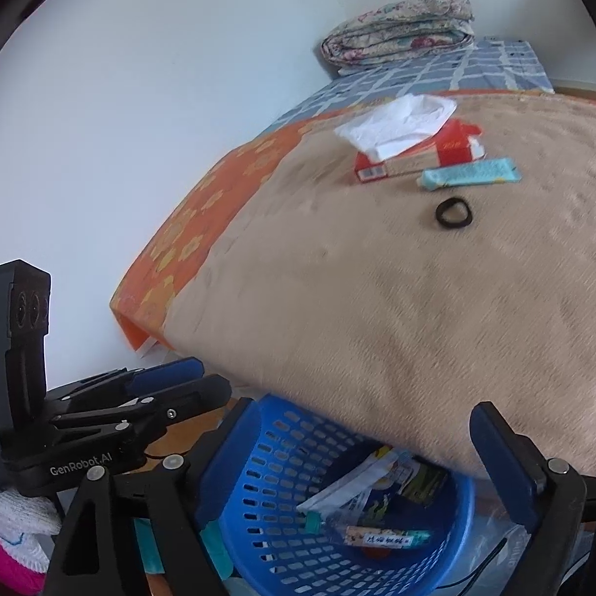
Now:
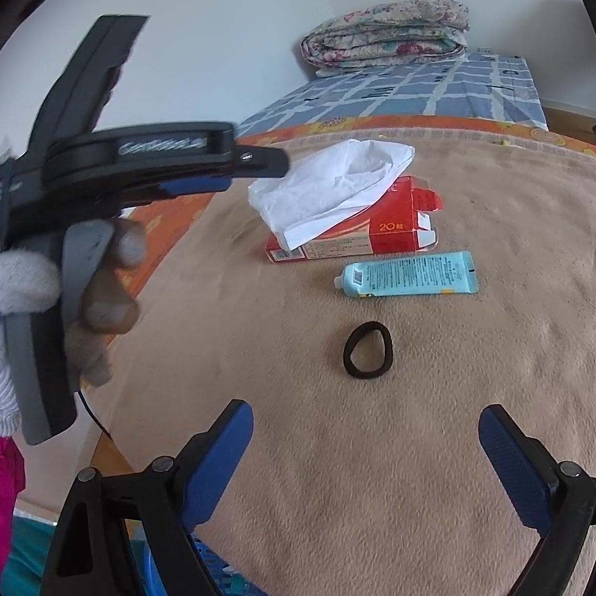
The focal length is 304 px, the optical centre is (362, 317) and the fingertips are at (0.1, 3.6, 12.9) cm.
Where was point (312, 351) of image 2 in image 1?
[409, 222]
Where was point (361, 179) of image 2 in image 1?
[423, 118]
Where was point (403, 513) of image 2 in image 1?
[508, 310]
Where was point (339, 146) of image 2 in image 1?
[402, 99]
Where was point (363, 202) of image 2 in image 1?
[428, 131]
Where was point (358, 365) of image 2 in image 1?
[449, 220]
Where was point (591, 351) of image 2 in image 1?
out of view
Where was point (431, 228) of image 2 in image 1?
[479, 145]
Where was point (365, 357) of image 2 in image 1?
[452, 217]
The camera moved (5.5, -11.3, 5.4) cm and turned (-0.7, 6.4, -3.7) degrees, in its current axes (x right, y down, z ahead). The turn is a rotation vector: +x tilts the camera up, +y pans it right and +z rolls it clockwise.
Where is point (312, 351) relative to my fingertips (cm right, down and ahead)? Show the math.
In image 1: (409, 222)
Lens distortion: small
With the camera's turn undone = (409, 222) rotated by (0.7, -6.4, 3.7) degrees = (381, 221)
Parallax in y = 221 − 351 = -130 px
Pixels from centre = 221 − 317 = -96 px
Depth = (focal length × move down − pixels from centre × move ahead) / parallax = (304 × (-11.3) − (-96) × 5.4) / (-130) = (-3435.2 − (-518.4)) / (-130) = -2916.8 / (-130) = 22.4 cm
Right of the camera = (x − centre x) × depth / focal length = (312 − 362) × 22.4 / 304 = -3.7 cm
Down from the camera = (y − centre y) × depth / focal length = (351 − 317) × 22.4 / 304 = 2.5 cm
Offset = (right, down, depth) − fingertips = (-3.7, 2.5, 22.4) − (0.1, 3.6, 12.9) = (-3.8, -1.1, 9.5) cm
Between the fingers? no
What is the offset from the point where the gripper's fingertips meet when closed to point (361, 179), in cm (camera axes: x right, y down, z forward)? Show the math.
In image 1: (423, 118)
Lens distortion: too large to triangulate
Estimated depth ≈ 24.3 cm
Right of the camera ≈ -0.1 cm
Down from the camera ≈ -11.9 cm
Offset = (right, down, depth) − fingertips = (-0.1, -11.9, 24.3) − (0.1, 3.6, 12.9) = (-0.2, -15.5, 11.4) cm
Between the fingers? no
